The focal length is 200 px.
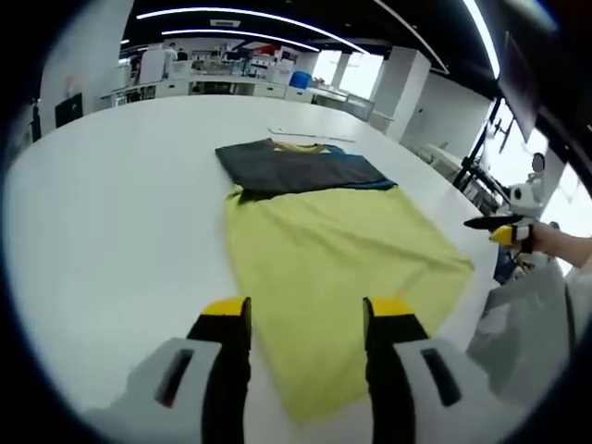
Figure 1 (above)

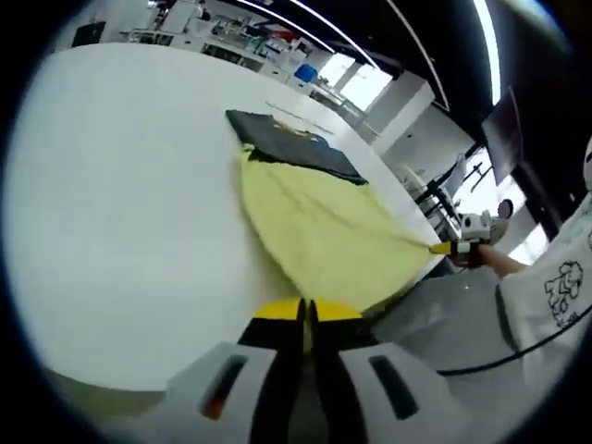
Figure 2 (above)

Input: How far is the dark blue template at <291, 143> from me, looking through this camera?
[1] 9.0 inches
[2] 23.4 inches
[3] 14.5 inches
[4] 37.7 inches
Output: 3
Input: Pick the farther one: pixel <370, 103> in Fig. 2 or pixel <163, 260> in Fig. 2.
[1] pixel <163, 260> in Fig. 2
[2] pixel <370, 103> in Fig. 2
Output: 2
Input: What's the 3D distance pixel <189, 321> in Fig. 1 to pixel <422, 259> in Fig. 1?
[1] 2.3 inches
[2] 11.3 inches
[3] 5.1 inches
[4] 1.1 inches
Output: 2
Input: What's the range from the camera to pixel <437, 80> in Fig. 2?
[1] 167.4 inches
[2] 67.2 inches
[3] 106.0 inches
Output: 3
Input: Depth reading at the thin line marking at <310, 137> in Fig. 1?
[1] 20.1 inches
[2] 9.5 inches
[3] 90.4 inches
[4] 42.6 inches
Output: 1
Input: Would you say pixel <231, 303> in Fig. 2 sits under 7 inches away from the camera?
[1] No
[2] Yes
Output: 2
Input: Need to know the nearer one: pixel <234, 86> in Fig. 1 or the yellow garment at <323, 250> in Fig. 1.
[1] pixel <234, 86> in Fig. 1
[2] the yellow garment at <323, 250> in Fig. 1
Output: 2
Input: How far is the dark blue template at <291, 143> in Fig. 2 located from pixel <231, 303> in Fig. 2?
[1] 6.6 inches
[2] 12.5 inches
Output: 2
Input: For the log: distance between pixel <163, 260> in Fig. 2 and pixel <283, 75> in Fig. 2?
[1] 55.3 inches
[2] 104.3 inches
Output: 2
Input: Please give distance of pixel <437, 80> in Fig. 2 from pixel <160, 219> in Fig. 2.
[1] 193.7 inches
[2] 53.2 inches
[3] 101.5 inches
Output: 1
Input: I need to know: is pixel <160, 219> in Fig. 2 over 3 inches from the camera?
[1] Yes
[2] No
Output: 1
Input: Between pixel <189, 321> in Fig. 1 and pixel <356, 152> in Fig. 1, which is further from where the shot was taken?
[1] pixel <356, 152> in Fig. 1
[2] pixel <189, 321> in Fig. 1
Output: 1
